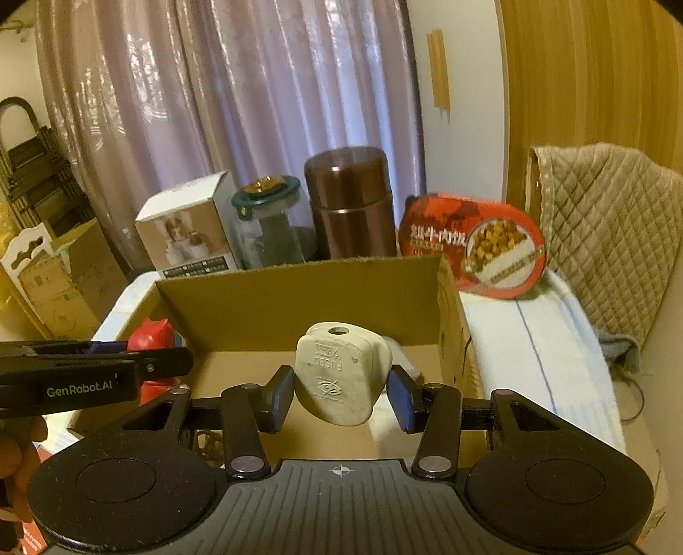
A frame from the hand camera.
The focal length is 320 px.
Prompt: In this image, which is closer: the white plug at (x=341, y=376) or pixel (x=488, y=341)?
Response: white plug at (x=341, y=376)

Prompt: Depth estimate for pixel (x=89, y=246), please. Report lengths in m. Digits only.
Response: 0.868

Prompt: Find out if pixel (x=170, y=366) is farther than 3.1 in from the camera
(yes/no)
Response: yes

